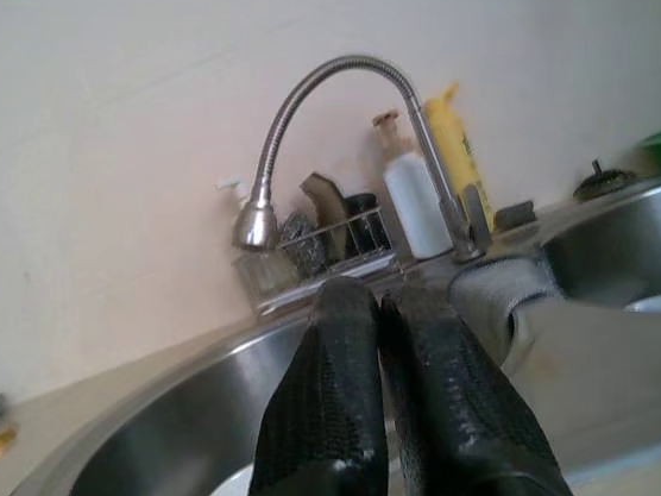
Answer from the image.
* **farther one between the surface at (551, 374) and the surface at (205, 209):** the surface at (205, 209)
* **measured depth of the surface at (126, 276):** 724 millimeters
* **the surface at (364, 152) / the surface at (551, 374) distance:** 471 millimeters
